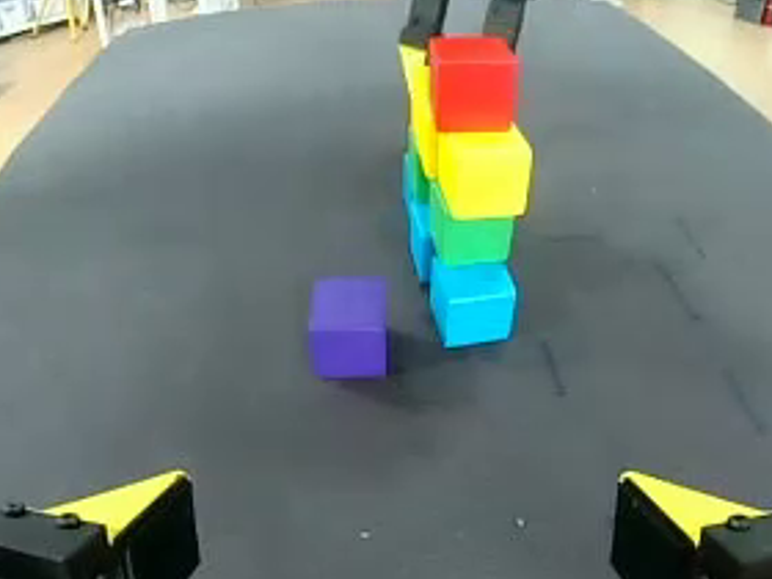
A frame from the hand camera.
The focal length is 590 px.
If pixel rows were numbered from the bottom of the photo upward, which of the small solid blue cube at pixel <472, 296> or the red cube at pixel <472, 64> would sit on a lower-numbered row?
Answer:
the small solid blue cube
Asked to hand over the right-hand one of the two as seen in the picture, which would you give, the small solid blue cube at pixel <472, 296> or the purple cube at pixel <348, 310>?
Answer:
the small solid blue cube
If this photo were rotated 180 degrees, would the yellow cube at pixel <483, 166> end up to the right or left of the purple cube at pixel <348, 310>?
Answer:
left
